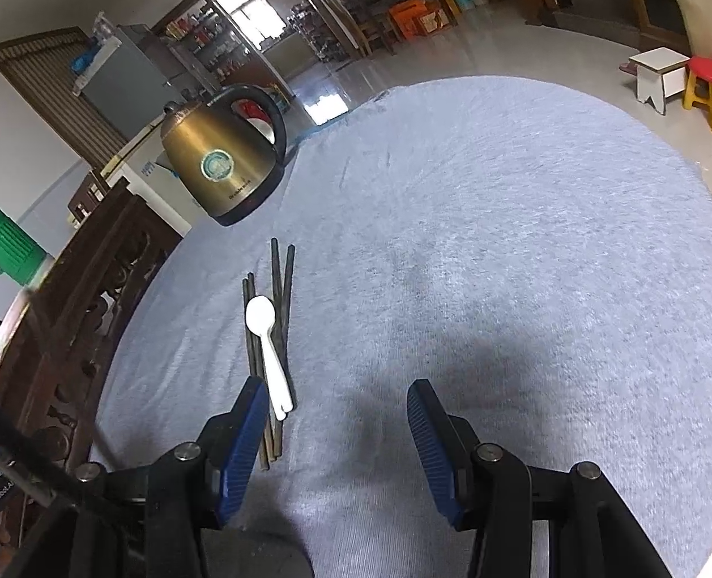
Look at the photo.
Input: Give me the depth of the surface at (482, 22).
1. 533 cm
2. 251 cm
Output: 2.
Input: Say the depth of the surface at (348, 382).
1. 12 cm
2. 25 cm
3. 51 cm
Output: 2.
Input: Out of the surface at (272, 519) and the surface at (251, 73), which is closer in?
1. the surface at (251, 73)
2. the surface at (272, 519)
Output: 2.
Input: Distance of the surface at (406, 251) relative to the surface at (480, 482)?
1. 49 cm
2. 24 cm
Output: 2.
Input: Taking 40 cm as the threshold, is the surface at (406, 251) beyond it from the camera?
1. No
2. Yes
Output: 1.
Input: I need to know: is the surface at (480, 482) nearer the camera than the surface at (359, 543) is?
1. Yes
2. No
Output: 1.
Input: Now find how far the surface at (359, 543) is from the surface at (482, 22).
1. 384 cm
2. 61 cm
3. 113 cm
4. 209 cm
Output: 1.
